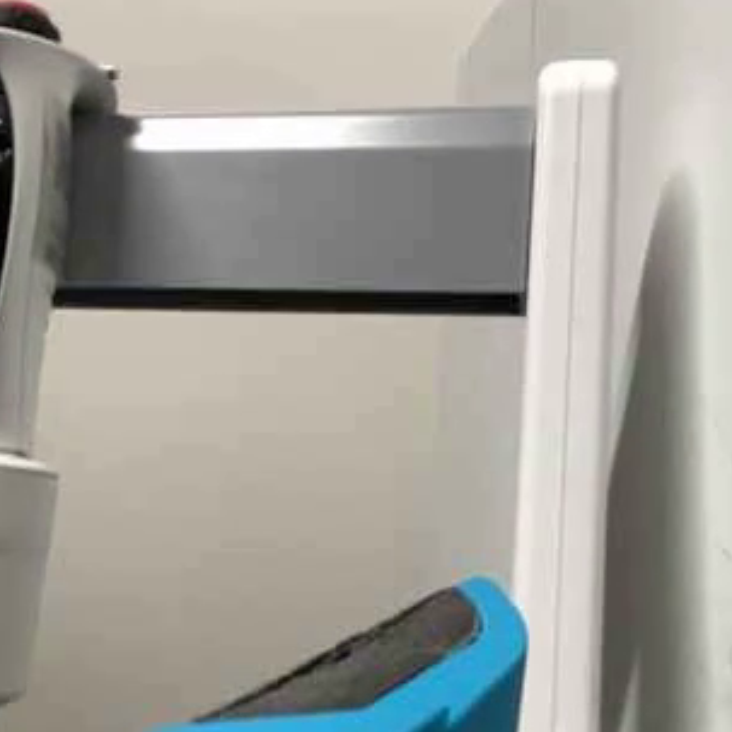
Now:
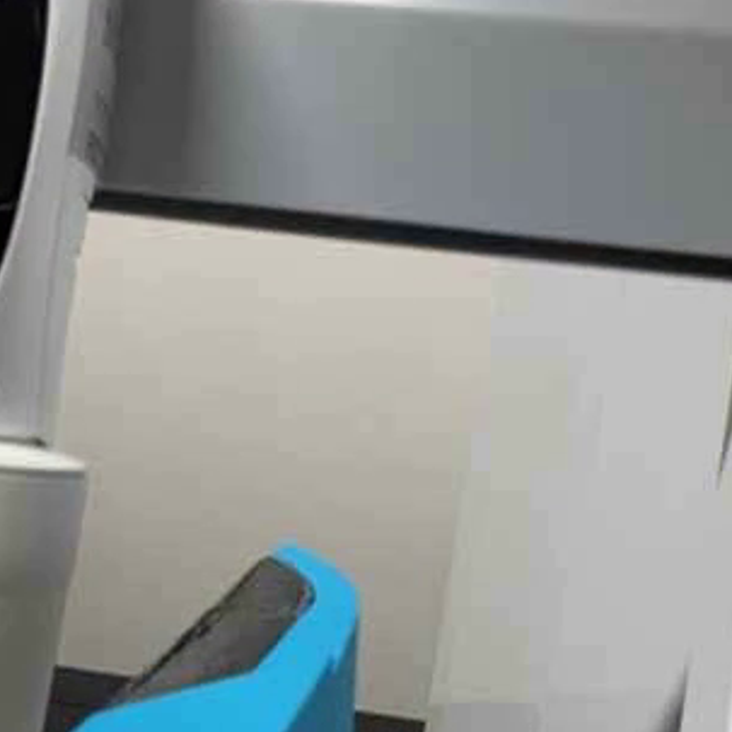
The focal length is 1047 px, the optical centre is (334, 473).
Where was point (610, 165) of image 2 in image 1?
[406, 239]
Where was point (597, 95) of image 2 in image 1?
[394, 194]
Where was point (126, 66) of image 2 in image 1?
[76, 204]
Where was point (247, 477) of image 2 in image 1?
[262, 590]
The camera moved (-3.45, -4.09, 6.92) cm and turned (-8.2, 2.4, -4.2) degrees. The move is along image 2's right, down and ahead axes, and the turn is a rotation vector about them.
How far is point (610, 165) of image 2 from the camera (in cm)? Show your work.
In image 1: (406, 239)
Lens distortion: small
Corrected for the turn = (406, 239) rotated by (8.2, -2.4, 4.2) degrees = (387, 81)
Shift in x = 387 - 610 = -223 px
Pixels from centre = 387 - 334 = 53 px
Depth = (focal length * move right - pixels from centre * move ahead) / shift = (1047 * (-3.45) - 53 * 6.92) / (-223) = (-3612.15 - 366.76) / (-223) = -3978.91 / (-223) = 17.8 cm
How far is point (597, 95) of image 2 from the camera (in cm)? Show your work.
In image 1: (394, 194)
Lens distortion: small
Corrected for the turn = (394, 194) rotated by (8.2, -2.4, 4.2) degrees = (379, 31)
Shift in x = 379 - 597 = -218 px
Pixels from centre = 379 - 334 = 45 px
Depth = (focal length * move right - pixels from centre * move ahead) / shift = (1047 * (-3.45) - 45 * 6.92) / (-218) = (-3612.15 - 311.4) / (-218) = -3923.55 / (-218) = 18.0 cm
